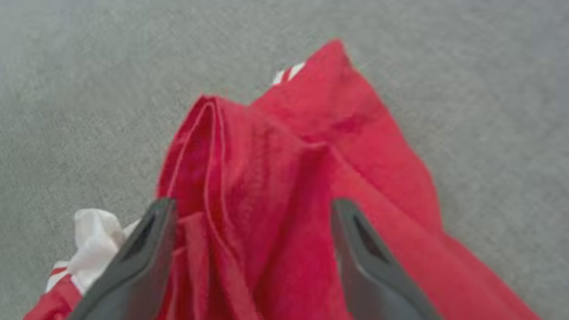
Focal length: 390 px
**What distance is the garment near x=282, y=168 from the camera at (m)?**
Close to 0.158m.

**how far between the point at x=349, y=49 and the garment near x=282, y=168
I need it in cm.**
They're about 8.4cm apart.

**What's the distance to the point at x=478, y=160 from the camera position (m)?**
The depth is 0.167m.

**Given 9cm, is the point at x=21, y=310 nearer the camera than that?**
No

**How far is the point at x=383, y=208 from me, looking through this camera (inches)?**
It's about 6.1in away.

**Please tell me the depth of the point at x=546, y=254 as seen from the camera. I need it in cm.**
The camera is 14.6cm from the point at x=546, y=254.

